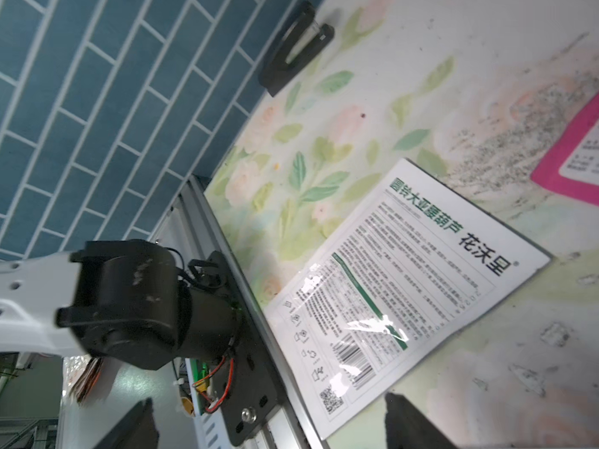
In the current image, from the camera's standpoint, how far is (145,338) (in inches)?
7.56

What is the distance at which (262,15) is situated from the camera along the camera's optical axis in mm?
451

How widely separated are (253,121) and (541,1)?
30.9 cm

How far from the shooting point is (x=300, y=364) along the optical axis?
23.9 cm

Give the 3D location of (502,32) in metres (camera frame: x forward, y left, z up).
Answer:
(0.237, -0.142, 0.128)

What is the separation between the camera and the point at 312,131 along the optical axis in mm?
334

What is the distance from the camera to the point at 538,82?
208 millimetres

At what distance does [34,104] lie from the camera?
0.353 metres

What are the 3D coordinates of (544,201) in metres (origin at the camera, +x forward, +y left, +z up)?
(0.183, -0.136, 0.011)

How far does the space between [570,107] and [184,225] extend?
442 millimetres

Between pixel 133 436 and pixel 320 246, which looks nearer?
pixel 133 436

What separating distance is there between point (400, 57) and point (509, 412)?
0.269 metres

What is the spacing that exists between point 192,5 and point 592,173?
0.455m

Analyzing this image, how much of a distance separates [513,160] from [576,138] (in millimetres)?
27

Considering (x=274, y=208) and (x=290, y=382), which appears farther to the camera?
(x=274, y=208)

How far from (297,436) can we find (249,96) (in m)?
0.463

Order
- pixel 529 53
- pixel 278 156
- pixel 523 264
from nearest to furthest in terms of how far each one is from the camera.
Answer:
pixel 523 264
pixel 529 53
pixel 278 156

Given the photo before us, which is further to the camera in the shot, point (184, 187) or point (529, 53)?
point (184, 187)

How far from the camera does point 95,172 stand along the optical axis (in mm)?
430

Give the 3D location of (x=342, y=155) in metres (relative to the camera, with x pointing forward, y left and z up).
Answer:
(0.294, -0.039, 0.062)

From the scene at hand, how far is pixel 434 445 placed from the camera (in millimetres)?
73

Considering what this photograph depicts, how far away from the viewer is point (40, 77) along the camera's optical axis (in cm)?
34.5

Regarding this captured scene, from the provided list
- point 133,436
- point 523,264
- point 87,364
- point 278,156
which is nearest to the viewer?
point 133,436
